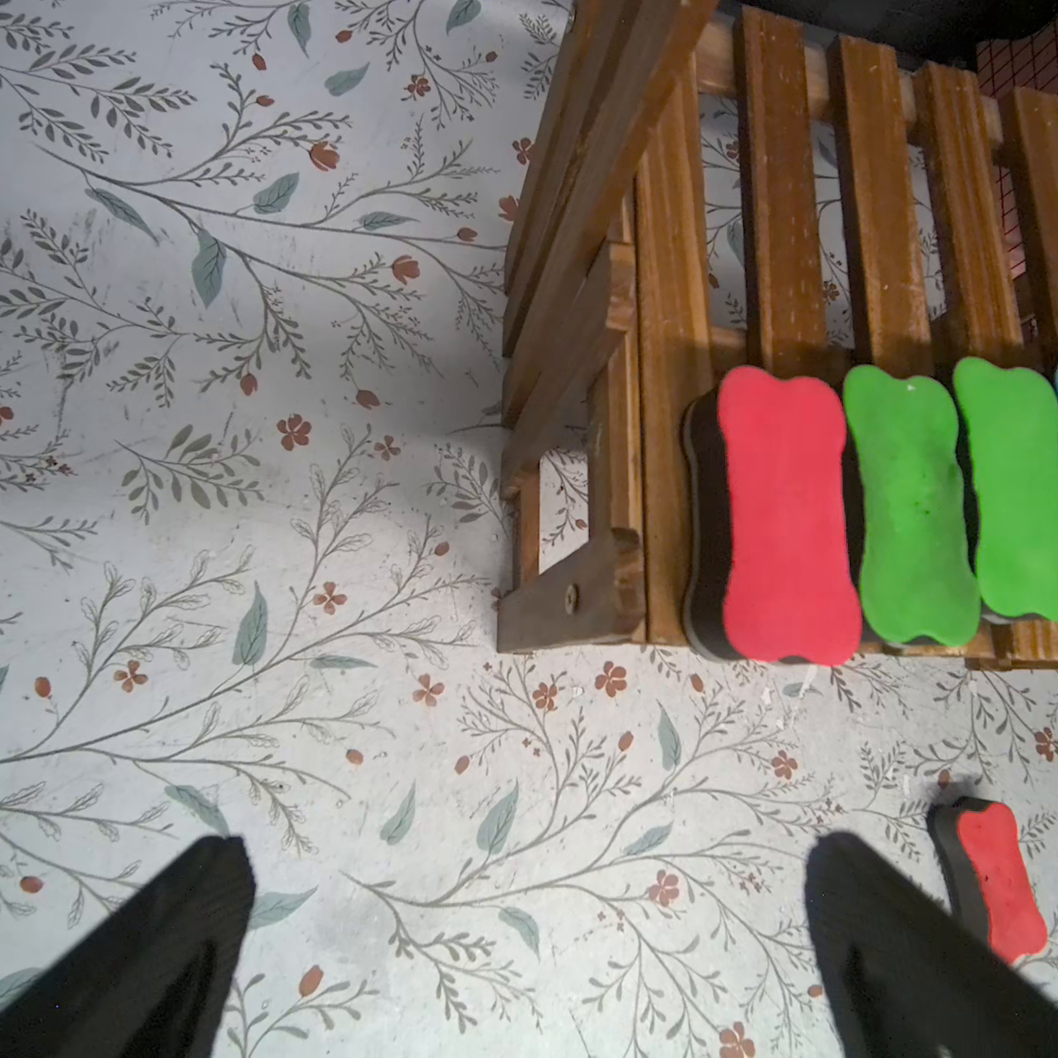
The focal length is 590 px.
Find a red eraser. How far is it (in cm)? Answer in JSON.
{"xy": [974, 828], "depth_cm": 30.7}
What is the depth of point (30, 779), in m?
0.242
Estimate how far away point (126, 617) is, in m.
0.261
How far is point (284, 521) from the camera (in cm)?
28.3
